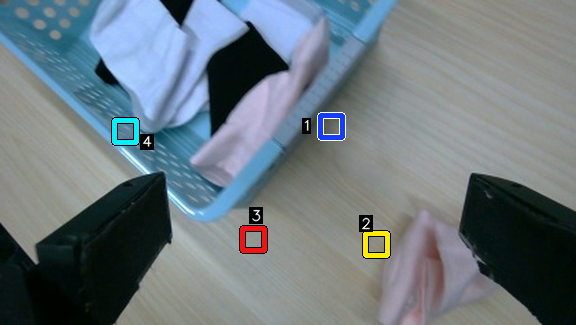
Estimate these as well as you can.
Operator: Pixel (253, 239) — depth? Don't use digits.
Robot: Twenty-five centimetres.
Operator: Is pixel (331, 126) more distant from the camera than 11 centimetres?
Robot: Yes.
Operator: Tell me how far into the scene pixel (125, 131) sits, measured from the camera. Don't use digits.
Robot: Twenty-two centimetres.
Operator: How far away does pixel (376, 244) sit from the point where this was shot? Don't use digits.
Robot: Twenty-three centimetres.
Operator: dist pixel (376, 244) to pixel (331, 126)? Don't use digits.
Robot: Ten centimetres.
